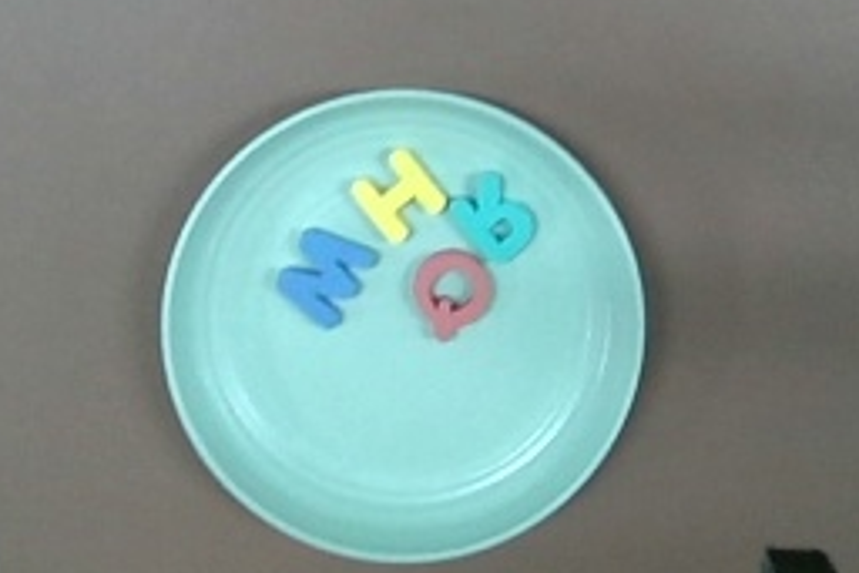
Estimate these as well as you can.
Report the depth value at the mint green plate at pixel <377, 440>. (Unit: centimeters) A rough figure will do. 56 cm or so.
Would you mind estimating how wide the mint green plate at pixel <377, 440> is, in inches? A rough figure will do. Somewhere near 8 in.
